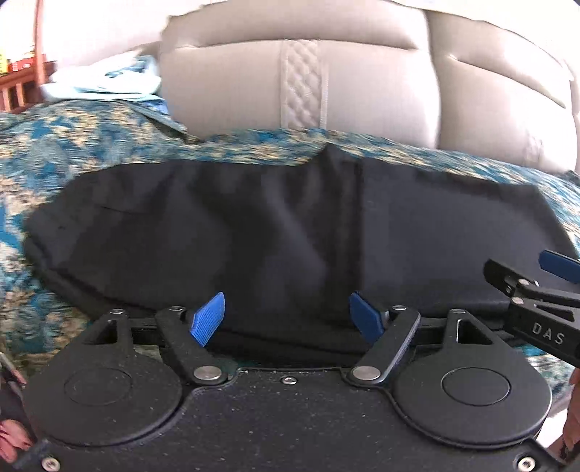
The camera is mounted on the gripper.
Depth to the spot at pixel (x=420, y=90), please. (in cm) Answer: About 52.5 cm from the camera.
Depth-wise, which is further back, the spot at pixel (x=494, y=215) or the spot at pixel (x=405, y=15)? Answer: The spot at pixel (x=405, y=15).
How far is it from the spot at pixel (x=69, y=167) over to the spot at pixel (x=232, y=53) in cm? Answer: approx 43.3 cm
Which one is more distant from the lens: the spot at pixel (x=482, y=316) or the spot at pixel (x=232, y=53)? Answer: The farther one is the spot at pixel (x=232, y=53).
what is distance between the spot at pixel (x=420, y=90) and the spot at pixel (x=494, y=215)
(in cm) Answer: 41.7 cm or so.
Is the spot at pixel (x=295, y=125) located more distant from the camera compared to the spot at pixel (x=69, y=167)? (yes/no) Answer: yes
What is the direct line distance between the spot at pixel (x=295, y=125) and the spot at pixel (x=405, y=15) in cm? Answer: roughly 43.5 cm
